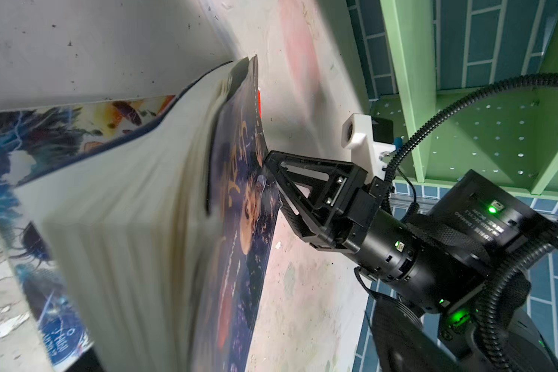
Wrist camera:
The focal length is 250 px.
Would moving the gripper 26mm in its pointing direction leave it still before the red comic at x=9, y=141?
Yes
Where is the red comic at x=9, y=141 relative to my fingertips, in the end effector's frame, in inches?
left: 4.6, up: 1.8, forward: 1.8
